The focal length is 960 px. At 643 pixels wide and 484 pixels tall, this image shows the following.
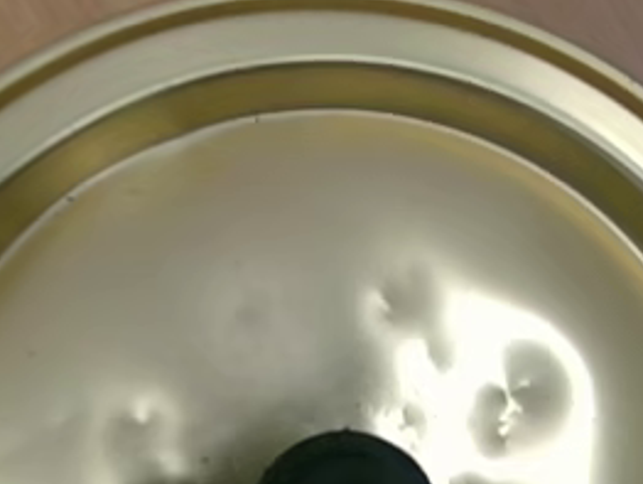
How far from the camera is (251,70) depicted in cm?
15.7

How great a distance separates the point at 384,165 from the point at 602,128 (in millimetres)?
36

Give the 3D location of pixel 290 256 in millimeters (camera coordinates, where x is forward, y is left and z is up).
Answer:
(153, 5, -2)

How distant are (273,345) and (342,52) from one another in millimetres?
48

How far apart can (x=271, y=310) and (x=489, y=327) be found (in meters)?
0.034

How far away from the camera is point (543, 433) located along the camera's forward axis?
0.145 metres

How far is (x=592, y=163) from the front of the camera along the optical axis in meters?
0.156

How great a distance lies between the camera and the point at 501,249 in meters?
0.154

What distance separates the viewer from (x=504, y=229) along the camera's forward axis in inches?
6.10

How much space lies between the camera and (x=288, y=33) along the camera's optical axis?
0.156 meters

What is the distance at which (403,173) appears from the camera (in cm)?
15.8

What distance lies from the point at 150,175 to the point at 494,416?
6.7 cm

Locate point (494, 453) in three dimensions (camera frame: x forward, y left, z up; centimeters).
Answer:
(14.3, -2.7, -3.2)

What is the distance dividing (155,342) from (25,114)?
0.132 feet

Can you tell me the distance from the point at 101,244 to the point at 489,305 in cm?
6.2

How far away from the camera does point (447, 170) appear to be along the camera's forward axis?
158 mm

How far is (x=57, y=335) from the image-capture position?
152 millimetres

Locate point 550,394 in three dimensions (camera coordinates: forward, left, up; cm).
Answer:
(14.7, -3.6, -2.4)
